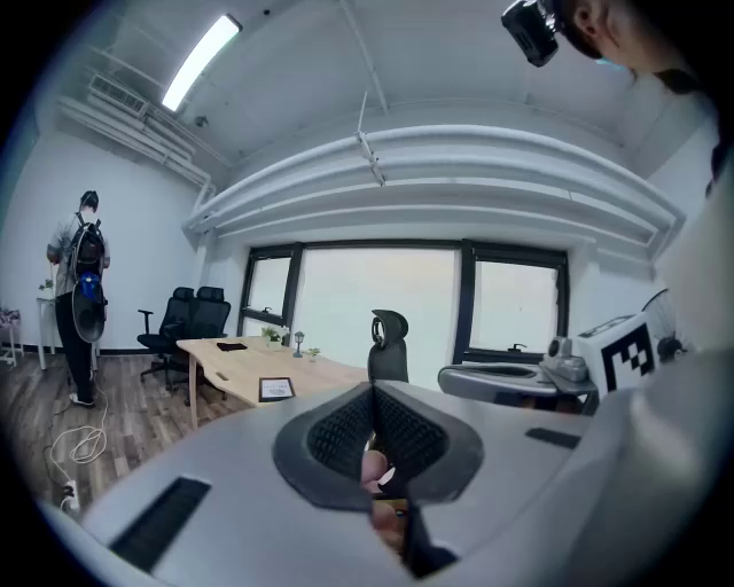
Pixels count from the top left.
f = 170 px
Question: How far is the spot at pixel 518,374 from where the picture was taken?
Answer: 0.13 metres

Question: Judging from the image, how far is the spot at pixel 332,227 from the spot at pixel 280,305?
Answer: 1.13 metres

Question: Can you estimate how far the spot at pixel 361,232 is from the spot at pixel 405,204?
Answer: 0.42 metres

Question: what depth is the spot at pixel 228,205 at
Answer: 1.44 metres

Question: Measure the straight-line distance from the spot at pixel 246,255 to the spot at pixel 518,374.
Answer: 2.73 metres

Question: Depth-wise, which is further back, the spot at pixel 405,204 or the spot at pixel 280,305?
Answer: the spot at pixel 280,305

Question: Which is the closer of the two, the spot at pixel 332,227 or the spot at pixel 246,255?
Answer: the spot at pixel 332,227

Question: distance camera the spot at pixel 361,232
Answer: 1.39 metres

